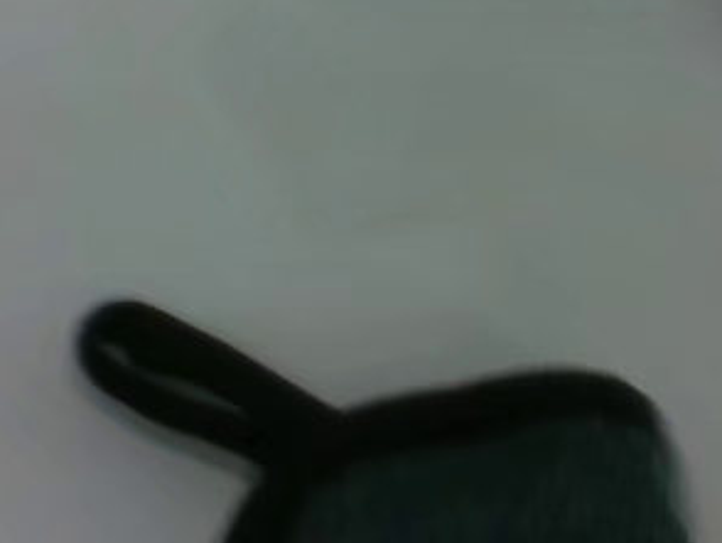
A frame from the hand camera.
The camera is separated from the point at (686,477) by 22.8 cm.
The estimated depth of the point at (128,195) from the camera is 24.7 cm.
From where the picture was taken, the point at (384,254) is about 24.4 cm away.
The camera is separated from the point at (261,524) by 21.6 cm.
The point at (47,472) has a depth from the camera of 22.1 cm.
